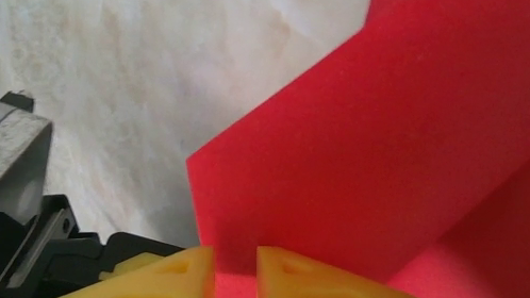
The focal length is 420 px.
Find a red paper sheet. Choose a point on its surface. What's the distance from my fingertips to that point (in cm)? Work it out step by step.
Where the fingertips would meet: pixel (237, 265), depth ≈ 9.3 cm
Red paper sheet: pixel (348, 171), depth ≈ 8.1 cm
Ahead = object depth - fingertip depth = 8.1 - 9.3 = -1.2 cm
Right of the fingertips ≈ 2.2 cm
Down from the fingertips ≈ -2.3 cm
Straight-line distance = √(ahead² + right² + down²) = √((-1.2)² + 2.2² + (-2.3)²) = 3.4 cm
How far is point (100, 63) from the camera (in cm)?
24.1
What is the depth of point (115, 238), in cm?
14.9
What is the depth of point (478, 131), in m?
0.08
